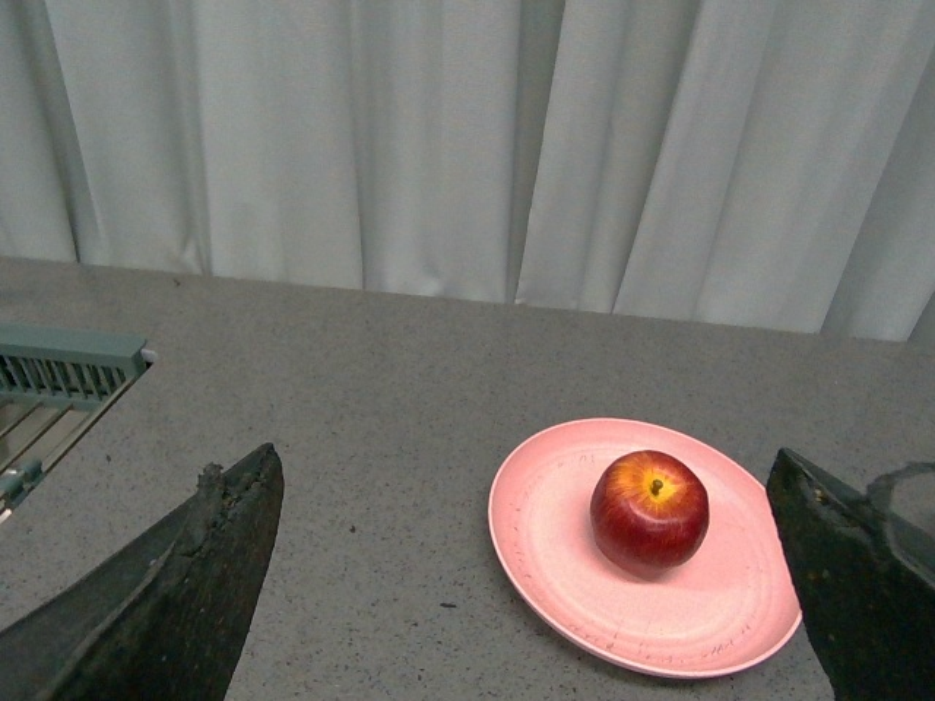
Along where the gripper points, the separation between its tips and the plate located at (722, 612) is 175 mm.
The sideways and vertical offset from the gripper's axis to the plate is 164 mm to the right and 278 mm down.
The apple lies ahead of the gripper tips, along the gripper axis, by 196 mm.
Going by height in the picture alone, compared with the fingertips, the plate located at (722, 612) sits lower.
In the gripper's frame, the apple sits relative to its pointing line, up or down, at 211 mm down.
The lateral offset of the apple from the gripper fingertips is 110 mm to the right.
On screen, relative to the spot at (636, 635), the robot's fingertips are higher.
